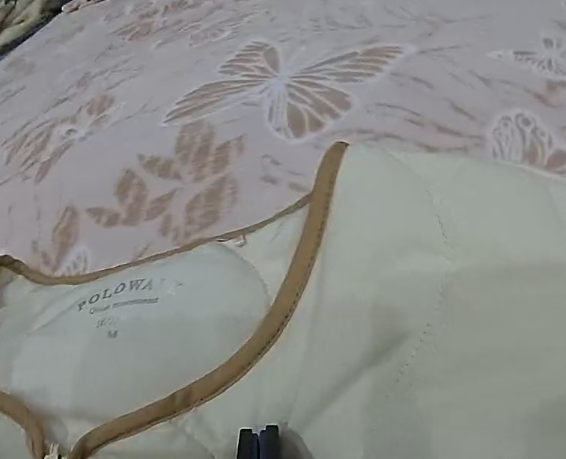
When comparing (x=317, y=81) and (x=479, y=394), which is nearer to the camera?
(x=479, y=394)

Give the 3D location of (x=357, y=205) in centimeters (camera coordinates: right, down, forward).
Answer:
(2.2, -0.8, 13.7)

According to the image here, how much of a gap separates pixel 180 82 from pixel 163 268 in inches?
8.06

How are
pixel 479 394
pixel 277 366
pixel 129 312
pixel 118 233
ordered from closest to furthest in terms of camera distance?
pixel 479 394
pixel 277 366
pixel 129 312
pixel 118 233

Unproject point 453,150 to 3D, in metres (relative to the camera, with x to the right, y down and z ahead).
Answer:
(0.071, -0.036, 0.186)

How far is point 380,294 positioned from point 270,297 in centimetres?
3.9

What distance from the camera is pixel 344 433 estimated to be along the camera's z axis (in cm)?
10.3

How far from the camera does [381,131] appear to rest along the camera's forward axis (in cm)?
20.9

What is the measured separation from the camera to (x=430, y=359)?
0.356ft

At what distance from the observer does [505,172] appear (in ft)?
0.44

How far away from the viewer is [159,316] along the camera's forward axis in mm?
149

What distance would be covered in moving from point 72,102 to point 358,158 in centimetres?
33.4

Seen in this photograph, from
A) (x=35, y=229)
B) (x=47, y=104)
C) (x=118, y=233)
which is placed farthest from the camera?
(x=47, y=104)

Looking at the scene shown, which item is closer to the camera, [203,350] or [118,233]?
[203,350]

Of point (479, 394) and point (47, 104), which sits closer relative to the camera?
point (479, 394)

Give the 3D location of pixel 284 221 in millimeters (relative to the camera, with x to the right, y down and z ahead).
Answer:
(1, -3, 171)

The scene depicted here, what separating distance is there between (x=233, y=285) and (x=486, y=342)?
3.25 inches

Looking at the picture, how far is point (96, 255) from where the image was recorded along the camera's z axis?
0.657 ft

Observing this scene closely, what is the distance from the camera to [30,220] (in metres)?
0.25

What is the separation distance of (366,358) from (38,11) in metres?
1.60

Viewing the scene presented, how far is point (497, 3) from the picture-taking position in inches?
12.65

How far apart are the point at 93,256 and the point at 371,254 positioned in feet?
0.43

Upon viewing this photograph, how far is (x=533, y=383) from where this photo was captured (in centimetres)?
9.7
